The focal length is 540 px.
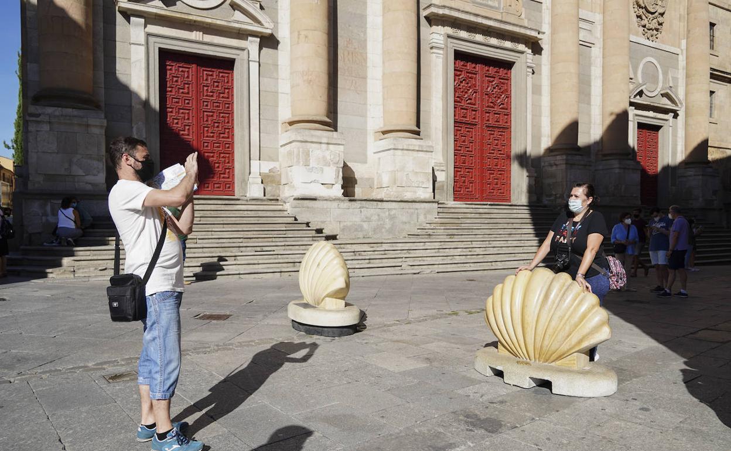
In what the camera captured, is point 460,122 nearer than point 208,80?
No

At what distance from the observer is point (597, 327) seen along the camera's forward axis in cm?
404

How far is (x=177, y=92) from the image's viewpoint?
14453mm

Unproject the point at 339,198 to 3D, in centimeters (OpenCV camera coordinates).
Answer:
(-67, -70, 1390)

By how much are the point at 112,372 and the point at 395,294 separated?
527 centimetres

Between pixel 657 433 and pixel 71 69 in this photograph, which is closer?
pixel 657 433

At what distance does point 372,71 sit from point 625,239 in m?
8.76

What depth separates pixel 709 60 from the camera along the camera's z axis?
2511 centimetres

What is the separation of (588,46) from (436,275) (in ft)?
46.3

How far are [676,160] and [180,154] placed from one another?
69.8ft

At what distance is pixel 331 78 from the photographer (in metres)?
15.8

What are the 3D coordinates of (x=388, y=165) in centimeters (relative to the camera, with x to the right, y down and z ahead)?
(65, -172, 1559)

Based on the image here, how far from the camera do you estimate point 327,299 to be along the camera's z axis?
6.08 meters

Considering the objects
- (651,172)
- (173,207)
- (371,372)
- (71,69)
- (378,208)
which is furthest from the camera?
(651,172)

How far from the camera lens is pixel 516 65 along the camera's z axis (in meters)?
19.6

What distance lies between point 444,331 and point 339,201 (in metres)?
8.00

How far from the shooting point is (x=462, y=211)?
16.3m

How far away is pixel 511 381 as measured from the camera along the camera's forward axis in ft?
13.9

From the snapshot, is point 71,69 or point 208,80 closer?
point 71,69

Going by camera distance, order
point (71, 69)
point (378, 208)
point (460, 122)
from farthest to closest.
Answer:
point (460, 122) > point (378, 208) > point (71, 69)

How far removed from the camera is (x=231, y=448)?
120 inches

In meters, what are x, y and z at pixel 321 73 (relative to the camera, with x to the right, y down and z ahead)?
(-1.18, -4.06, 14.50)

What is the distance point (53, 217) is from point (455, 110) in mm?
12396
